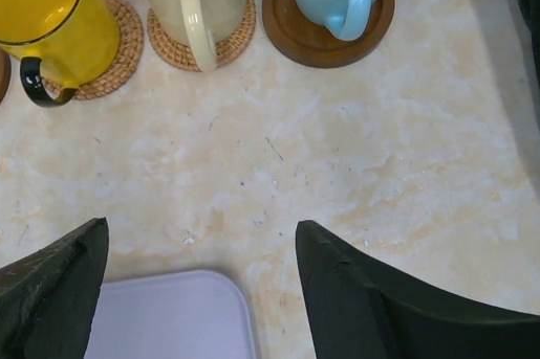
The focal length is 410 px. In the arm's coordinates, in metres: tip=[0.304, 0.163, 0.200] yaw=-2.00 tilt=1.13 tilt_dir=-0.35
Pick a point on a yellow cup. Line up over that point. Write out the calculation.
Yellow cup: pixel (37, 2)
Spot straight below the gripper: (242, 257)
Offset right in the image ≈ -0.165 m
Offset up in the image ≈ 0.208 m
Image right, in the arm's axes = (cos(yaw), sin(yaw)) = (cos(-2.00), sin(-2.00)) = (-0.416, -0.909)
Image up, in the arm's axes = (-sin(yaw), cos(yaw)) = (0.909, -0.416)
Move = offset right × image right + offset up × image up = -0.165 × (-0.416, -0.909) + 0.208 × (0.909, -0.416) = (0.258, 0.063) m
Target = tip + move = (0.304, 0.163) + (0.258, 0.063) = (0.562, 0.226) m
Length of the move = √(0.258² + 0.063²) = 0.266 m
Lined up before moving (within 0.02 m)? 0.266 ≥ 0.02, so no
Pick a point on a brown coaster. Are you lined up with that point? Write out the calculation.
Brown coaster: pixel (307, 42)
Spot straight below the gripper: (242, 257)
Offset right in the image ≈ 0.058 m
Offset up in the image ≈ 0.174 m
Image right, in the arm's axes = (cos(yaw), sin(yaw)) = (cos(-2.00), sin(-2.00)) = (-0.416, -0.909)
Image up, in the arm's axes = (-sin(yaw), cos(yaw)) = (0.909, -0.416)
Move = offset right × image right + offset up × image up = 0.058 × (-0.416, -0.909) + 0.174 × (0.909, -0.416) = (0.134, -0.125) m
Target = tip + move = (0.304, 0.163) + (0.134, -0.125) = (0.438, 0.038) m
Length of the move = √(0.134² + (-0.125)²) = 0.183 m
Lined up (within 0.02 m)? 0.183 ≥ 0.02, so no
